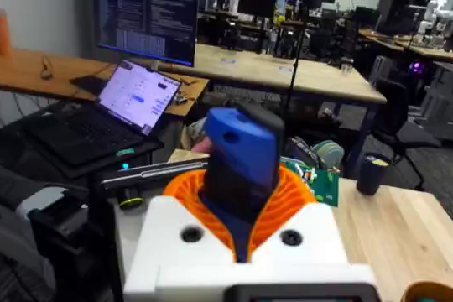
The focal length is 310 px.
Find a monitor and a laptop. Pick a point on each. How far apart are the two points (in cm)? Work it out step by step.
Monitor: at (144, 28), depth ≈ 150.1 cm
Laptop: at (94, 131), depth ≈ 95.5 cm
Gap in the image plane ≈ 53.3 cm
Depth gap = 150.1 − 95.5 = 54.6 cm
Distance = √(gap in the image plane² + depth gap²) = √(53.3² + 54.6²) = 76.3 cm
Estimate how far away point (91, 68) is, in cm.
170.2
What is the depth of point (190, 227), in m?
0.092
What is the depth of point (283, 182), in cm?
12.1
